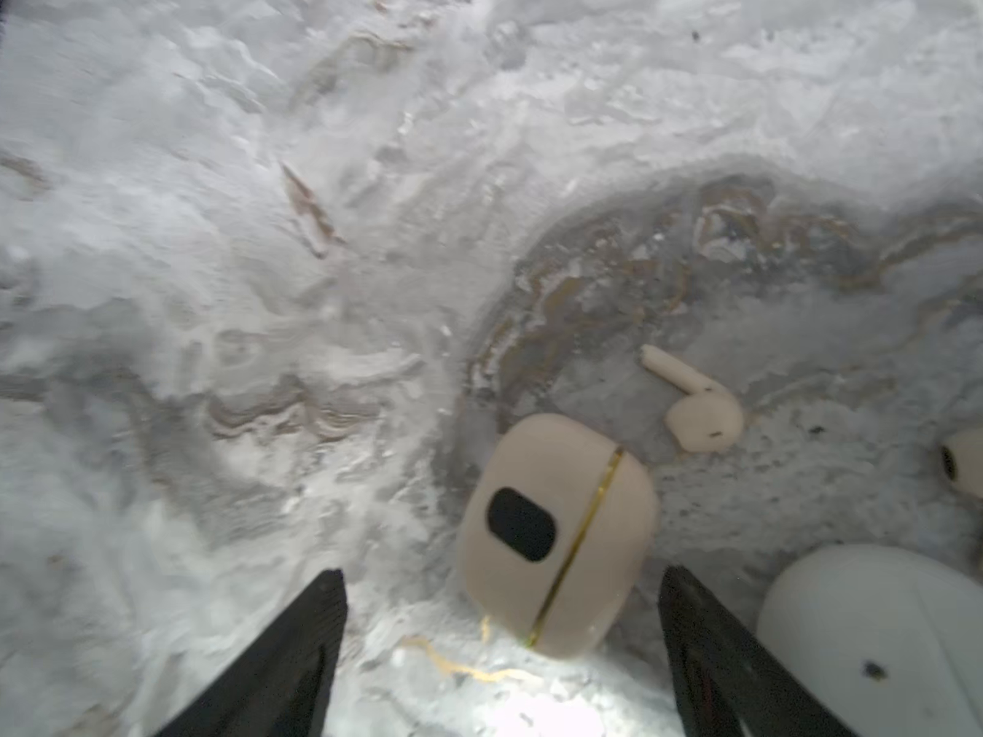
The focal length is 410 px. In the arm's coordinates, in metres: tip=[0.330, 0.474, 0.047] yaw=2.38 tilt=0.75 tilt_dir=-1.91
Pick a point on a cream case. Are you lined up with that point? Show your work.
Cream case: at (554, 536)
Spot straight below the gripper: (513, 580)
Error right in the image: about 0.011 m
Error up in the image: about 0.010 m
Image right, in the arm's axes = (cos(yaw), sin(yaw)) = (cos(2.38), sin(2.38)) = (-0.724, 0.690)
Image up, in the arm's axes = (-sin(yaw), cos(yaw)) = (-0.690, -0.724)
Move = error right * image right + error up * image up = 0.011 * (-0.724, 0.690) + 0.010 * (-0.690, -0.724) = (-0.015, 0.000) m
New position = tip + move = (0.330, 0.474) + (-0.015, 0.000) = (0.315, 0.474) m
Distance to move = sqrt((-0.015)^2 + 0.000^2) = 0.015 m
Lined up (within 0.02 m)? 0.015 < 0.02, so yes
